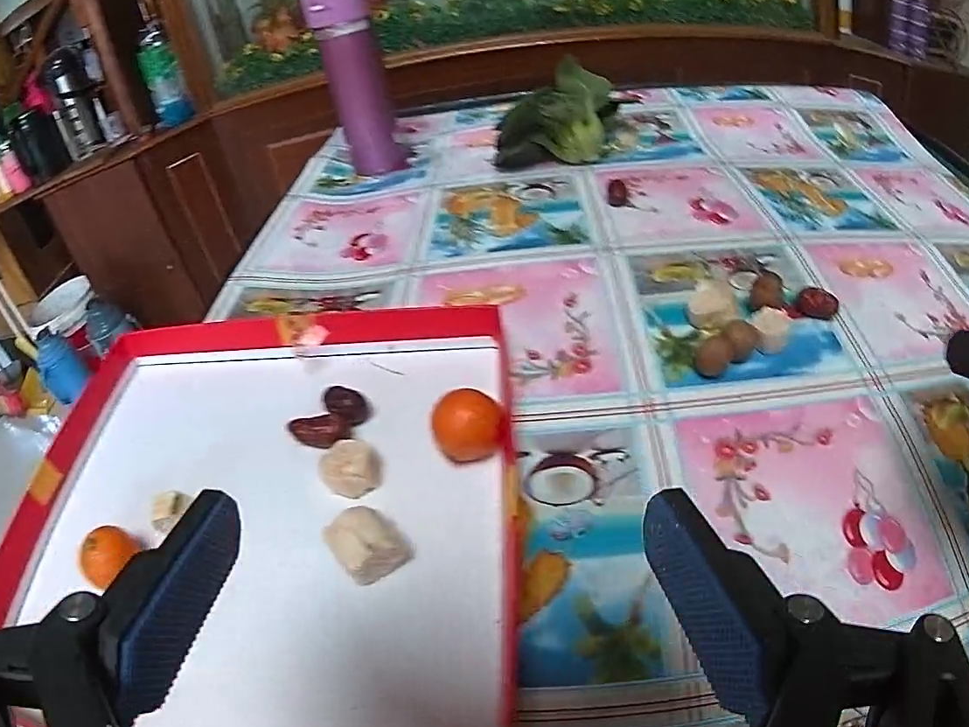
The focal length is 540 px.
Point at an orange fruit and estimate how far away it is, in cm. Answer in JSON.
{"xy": [467, 419], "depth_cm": 23.6}
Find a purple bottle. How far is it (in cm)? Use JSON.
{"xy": [336, 4], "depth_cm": 43.7}
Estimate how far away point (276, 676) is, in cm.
17.8
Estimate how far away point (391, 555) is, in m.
0.20
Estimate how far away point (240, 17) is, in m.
1.19
